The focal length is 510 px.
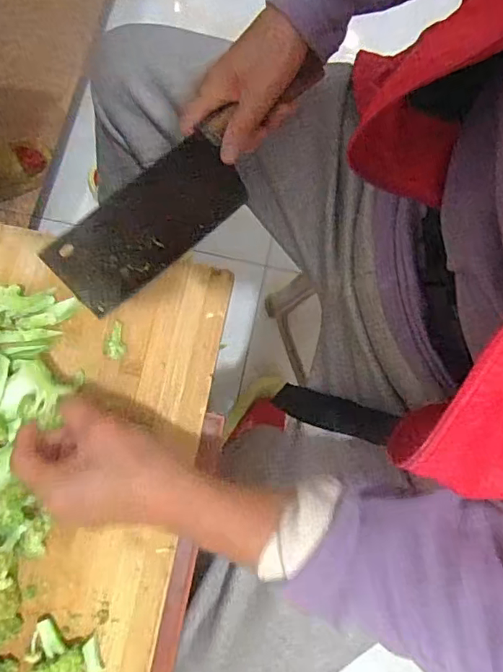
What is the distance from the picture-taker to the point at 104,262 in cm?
40.5

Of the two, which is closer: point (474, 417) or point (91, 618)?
point (474, 417)

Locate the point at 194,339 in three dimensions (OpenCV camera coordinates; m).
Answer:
(-0.052, 0.000, 0.471)

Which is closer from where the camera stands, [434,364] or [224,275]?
[434,364]

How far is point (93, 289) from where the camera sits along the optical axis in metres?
0.410

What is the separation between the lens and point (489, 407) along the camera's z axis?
0.245 meters

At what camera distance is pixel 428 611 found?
0.949ft

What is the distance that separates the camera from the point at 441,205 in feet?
1.000

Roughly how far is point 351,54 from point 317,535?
1.435 feet

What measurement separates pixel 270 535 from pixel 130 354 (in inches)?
8.13

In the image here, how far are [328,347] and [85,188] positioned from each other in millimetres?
767

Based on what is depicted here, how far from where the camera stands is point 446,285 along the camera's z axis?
0.326 metres

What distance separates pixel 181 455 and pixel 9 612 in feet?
0.554

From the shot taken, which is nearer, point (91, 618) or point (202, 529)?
point (202, 529)

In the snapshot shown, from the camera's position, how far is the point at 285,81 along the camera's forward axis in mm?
366

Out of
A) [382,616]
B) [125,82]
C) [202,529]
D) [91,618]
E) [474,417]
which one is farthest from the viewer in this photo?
[125,82]

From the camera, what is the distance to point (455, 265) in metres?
0.306

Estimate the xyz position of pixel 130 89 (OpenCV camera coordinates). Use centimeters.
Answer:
(-13.5, -27.5, 53.3)

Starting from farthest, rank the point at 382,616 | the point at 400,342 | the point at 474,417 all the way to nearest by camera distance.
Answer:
the point at 400,342 > the point at 382,616 > the point at 474,417

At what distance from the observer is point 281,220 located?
20.07 inches

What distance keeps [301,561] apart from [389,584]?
0.159 ft

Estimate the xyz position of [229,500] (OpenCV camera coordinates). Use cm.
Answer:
(-1.4, 10.0, 34.2)

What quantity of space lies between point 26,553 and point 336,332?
0.319 meters
